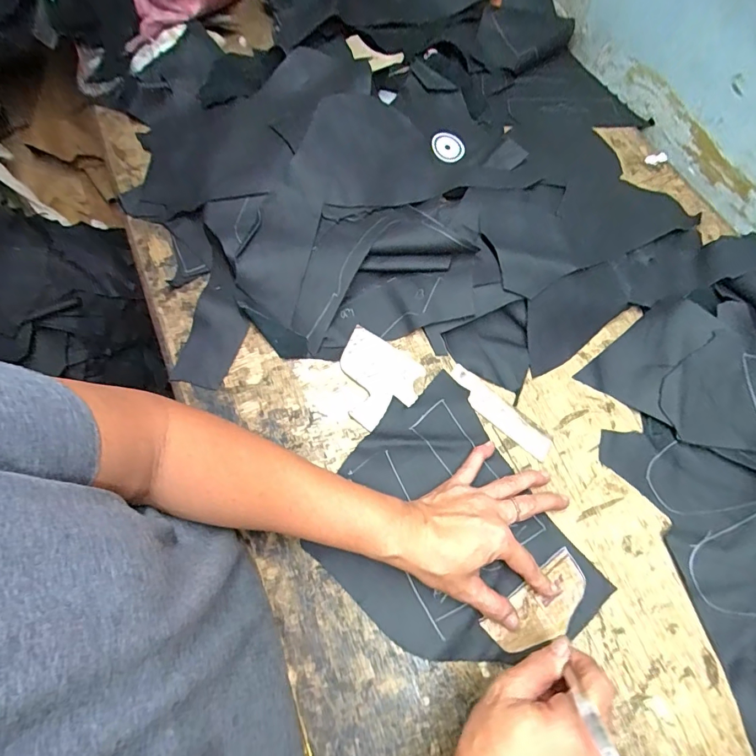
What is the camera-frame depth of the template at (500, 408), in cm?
41.6
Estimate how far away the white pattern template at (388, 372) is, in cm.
42.5
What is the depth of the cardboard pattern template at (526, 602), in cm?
34.9
